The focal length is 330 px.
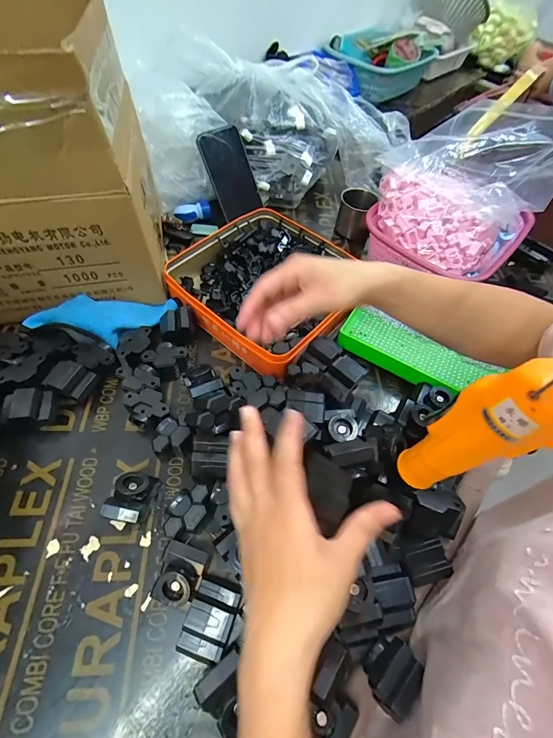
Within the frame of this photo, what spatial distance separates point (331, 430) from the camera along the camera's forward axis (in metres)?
0.35

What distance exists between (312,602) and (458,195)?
0.59 m

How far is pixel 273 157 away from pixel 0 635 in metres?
0.75

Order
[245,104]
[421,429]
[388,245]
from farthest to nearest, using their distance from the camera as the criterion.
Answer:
[245,104] > [388,245] > [421,429]

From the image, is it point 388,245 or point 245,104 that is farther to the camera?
point 245,104

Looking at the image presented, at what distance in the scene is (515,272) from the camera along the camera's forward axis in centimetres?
63.6

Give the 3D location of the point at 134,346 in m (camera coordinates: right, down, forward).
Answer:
(-0.185, -0.029, 0.436)

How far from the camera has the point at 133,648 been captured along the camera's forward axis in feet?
1.00

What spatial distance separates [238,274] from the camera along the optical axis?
1.714 ft

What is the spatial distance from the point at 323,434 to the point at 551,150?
20.96 inches

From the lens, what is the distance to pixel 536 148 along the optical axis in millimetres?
488

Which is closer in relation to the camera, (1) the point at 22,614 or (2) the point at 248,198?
(1) the point at 22,614

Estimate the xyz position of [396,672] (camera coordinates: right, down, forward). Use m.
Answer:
(0.096, 0.244, 0.268)

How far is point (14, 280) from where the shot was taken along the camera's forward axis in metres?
0.42

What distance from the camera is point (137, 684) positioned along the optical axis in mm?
293

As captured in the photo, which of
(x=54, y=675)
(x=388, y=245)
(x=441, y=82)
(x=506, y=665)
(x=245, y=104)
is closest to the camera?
(x=506, y=665)

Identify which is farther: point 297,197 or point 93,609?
point 297,197

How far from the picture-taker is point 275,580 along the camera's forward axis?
20.2cm

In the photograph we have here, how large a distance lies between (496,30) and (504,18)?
0.03 m

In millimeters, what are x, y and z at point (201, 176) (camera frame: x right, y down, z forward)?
(-135, -348, 601)

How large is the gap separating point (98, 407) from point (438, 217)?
57.6cm

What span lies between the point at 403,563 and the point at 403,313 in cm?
24.8

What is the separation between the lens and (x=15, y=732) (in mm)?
270
